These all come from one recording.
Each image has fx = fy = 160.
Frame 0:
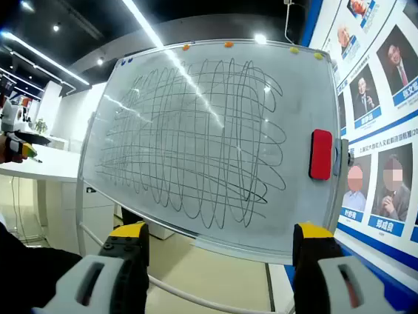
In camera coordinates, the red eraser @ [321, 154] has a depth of 27 centimeters.
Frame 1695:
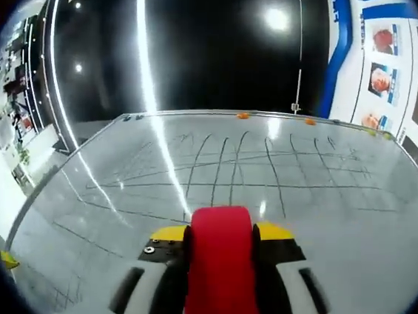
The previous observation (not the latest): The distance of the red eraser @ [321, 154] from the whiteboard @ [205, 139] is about 27 centimeters.
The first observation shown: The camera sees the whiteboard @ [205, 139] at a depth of 37 centimeters.
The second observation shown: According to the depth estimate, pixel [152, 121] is 37 centimeters from the camera.
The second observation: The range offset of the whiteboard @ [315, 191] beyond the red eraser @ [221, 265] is 7 centimeters.
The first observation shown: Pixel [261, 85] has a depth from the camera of 35 centimeters.
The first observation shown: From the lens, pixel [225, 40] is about 41 centimeters away.
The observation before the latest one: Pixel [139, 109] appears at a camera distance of 46 centimeters.
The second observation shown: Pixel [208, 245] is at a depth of 9 centimeters.
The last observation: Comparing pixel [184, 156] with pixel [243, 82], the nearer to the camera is pixel [184, 156].
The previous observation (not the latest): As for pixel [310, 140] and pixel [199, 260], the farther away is pixel [199, 260].
